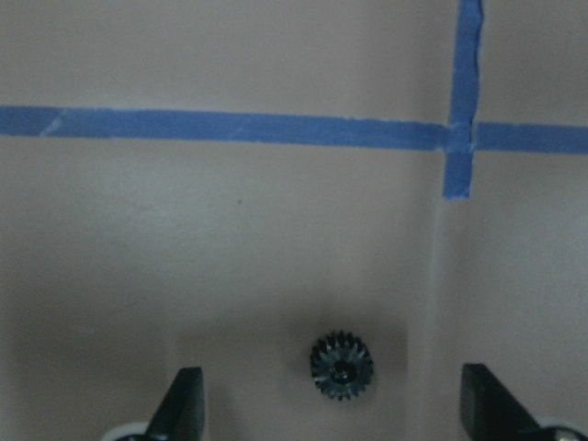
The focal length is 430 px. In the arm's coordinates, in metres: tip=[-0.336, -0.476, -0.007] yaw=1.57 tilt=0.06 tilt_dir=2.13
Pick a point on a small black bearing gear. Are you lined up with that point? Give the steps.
Small black bearing gear: pixel (342, 365)
Spot straight below the gripper: (329, 374)
Offset right in the image ~ 0.004 m
Offset up in the image ~ 0.006 m
Image right, in the arm's axes = (cos(yaw), sin(yaw)) = (cos(1.57), sin(1.57)) = (0.001, 1.000)
Image up, in the arm's axes = (-sin(yaw), cos(yaw)) = (-1.000, 0.001)
Move = offset right * image right + offset up * image up = 0.004 * (0.001, 1.000) + 0.006 * (-1.000, 0.001) = (-0.006, 0.004) m
Goal = tip + move = (-0.336, -0.476) + (-0.006, 0.004) = (-0.342, -0.472) m
Distance to move = sqrt((-0.006)**2 + 0.004**2) = 0.007 m
Lined up (within 0.02 m)? 0.007 < 0.02, so yes
